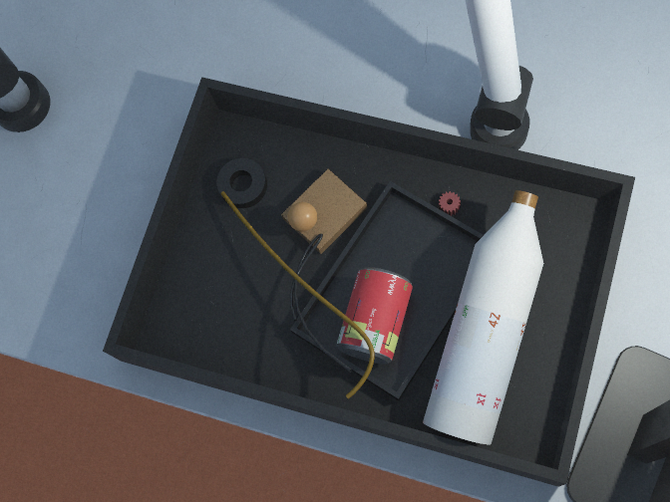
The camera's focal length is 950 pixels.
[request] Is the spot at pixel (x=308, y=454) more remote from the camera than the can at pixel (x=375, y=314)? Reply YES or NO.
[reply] YES
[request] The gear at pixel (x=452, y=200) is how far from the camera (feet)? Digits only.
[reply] 4.2
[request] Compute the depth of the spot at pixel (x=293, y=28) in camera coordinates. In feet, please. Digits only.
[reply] 4.6
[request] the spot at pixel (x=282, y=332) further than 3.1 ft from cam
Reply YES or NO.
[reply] YES
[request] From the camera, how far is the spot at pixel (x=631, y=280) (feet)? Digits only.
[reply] 4.1
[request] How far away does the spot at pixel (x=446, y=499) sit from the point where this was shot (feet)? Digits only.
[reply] 6.2
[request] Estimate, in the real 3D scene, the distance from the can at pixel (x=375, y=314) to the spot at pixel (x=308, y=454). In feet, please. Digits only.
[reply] 2.7
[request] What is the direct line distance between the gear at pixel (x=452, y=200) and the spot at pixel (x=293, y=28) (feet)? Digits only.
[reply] 1.2
